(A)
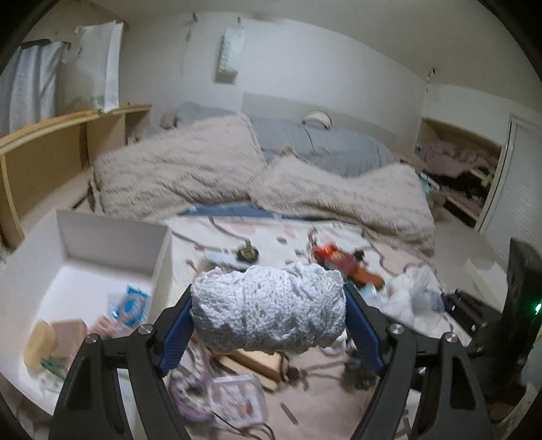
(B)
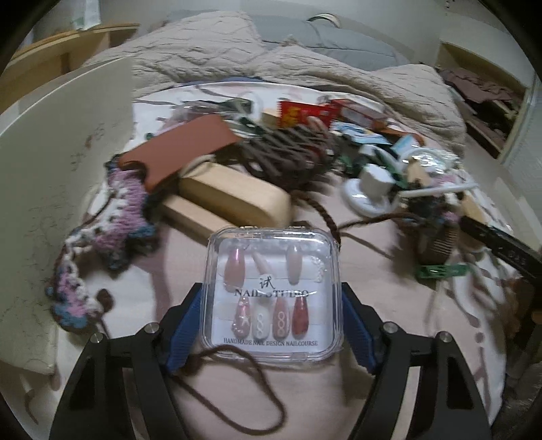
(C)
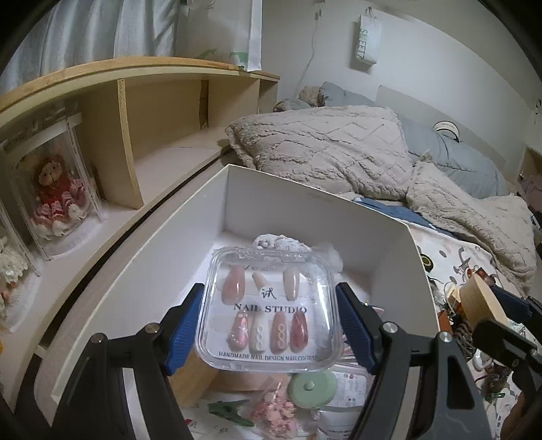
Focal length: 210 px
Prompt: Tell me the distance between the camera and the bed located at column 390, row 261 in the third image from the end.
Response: 51.2 centimeters

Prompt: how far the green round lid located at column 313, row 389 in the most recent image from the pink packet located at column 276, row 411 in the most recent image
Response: 4.1 centimeters

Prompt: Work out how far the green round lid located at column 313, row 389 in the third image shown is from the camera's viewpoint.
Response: 15.3 centimeters

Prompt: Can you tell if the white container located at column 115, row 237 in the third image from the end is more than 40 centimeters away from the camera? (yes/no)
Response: no

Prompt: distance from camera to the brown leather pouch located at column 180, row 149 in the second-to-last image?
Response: 13.8 centimeters

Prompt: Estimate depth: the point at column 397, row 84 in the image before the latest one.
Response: 40.0 centimeters

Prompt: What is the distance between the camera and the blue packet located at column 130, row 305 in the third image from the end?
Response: 24.3 centimeters

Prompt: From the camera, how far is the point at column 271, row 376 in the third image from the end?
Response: 22.8 centimeters

